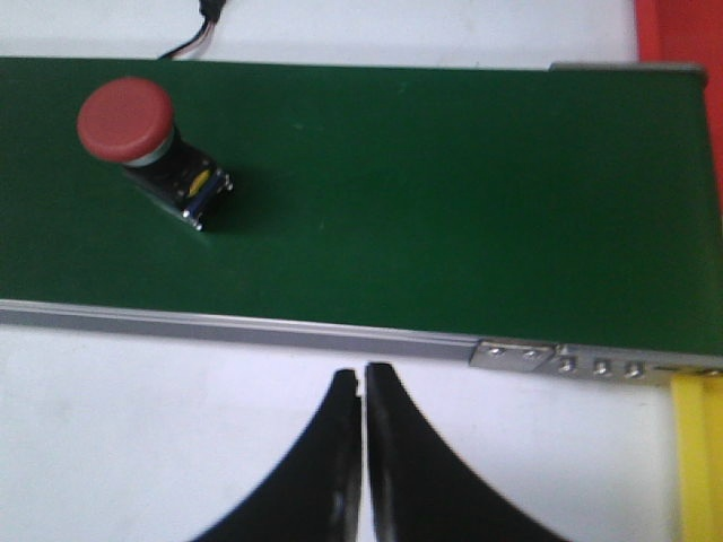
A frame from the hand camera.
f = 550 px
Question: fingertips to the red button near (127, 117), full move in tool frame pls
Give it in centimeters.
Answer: Left by 9.2 centimeters, up by 4.6 centimeters, forward by 12.0 centimeters.

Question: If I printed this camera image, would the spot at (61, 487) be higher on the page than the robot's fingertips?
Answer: No.

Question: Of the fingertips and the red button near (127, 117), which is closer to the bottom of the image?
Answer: The fingertips.

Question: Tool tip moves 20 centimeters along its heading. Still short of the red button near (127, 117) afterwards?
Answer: No.

